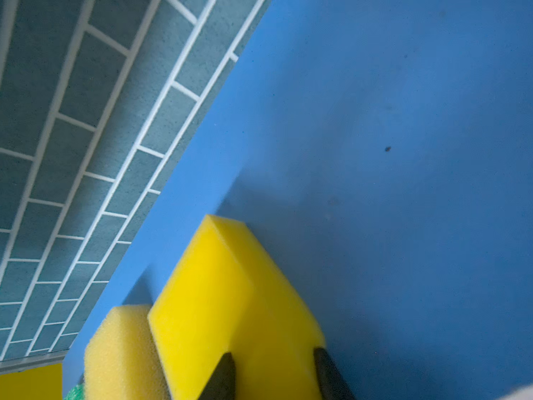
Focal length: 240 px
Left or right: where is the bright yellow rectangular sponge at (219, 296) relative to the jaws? Left.
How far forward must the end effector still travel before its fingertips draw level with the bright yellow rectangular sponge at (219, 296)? 1.4 centimetres.
